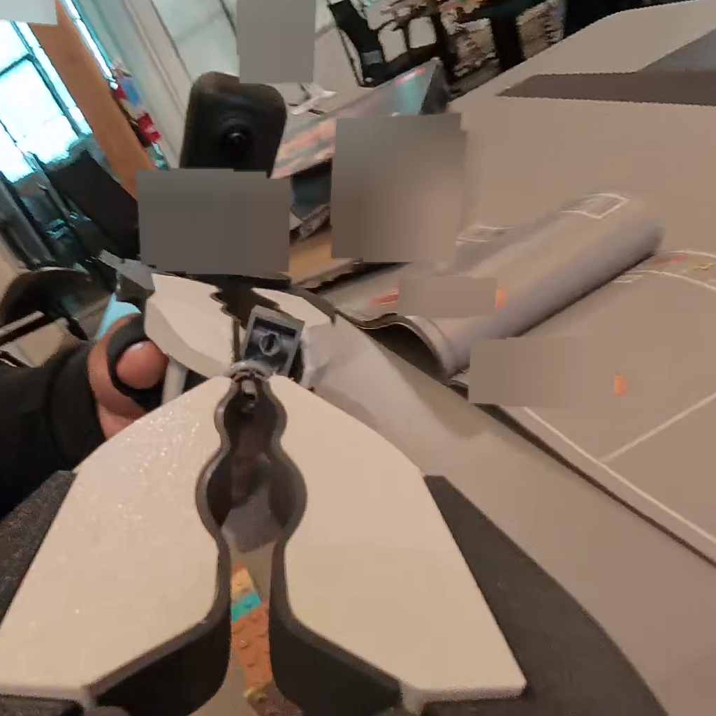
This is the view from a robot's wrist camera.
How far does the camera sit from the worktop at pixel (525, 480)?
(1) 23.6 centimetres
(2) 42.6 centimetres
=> (1)
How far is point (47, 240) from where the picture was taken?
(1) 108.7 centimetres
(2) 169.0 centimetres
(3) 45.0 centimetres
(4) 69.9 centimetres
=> (2)
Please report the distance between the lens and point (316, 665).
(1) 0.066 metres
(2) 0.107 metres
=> (1)
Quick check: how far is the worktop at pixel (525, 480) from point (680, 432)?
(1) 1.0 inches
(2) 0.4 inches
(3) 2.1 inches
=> (3)
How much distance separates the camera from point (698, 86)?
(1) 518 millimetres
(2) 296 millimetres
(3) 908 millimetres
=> (1)
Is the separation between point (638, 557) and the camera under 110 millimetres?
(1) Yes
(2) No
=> (2)
